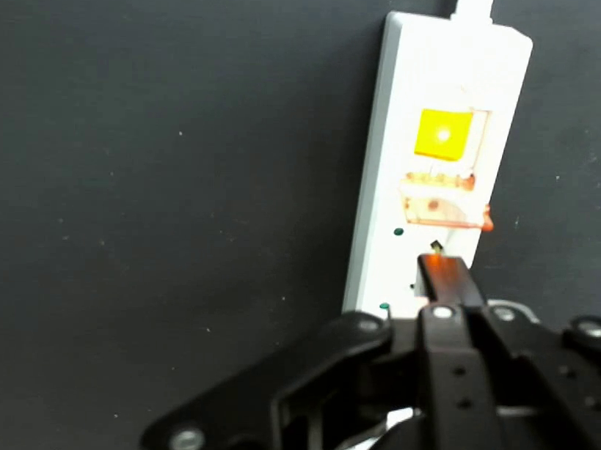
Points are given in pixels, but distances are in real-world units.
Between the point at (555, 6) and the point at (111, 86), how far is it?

190 mm

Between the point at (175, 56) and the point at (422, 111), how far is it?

105 mm

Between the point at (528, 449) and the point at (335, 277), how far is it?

201 mm

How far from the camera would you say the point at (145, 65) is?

233 mm

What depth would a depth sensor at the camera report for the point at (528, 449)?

84 mm

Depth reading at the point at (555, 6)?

220 mm

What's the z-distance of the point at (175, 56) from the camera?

231 mm

